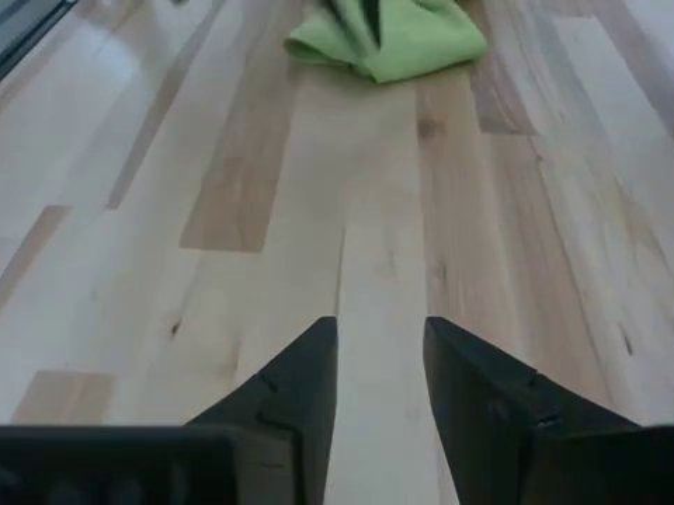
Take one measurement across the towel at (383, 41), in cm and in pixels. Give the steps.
Physical size ≈ 15.9 cm
Edges: (287, 41), (485, 41)
Apparent size = 485 − 287 = 198 px
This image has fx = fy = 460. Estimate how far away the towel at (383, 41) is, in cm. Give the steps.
Depth = focal length × physical size ÷ apparent size = 460 × 15.9 ÷ 198 = 36.9 cm
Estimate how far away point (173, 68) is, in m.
0.362
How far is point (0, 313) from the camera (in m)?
0.221
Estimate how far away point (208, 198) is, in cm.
27.1
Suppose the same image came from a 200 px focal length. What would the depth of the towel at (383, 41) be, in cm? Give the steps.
Depth = focal length × physical size ÷ apparent size = 200 × 15.9 ÷ 198 = 16.1 cm
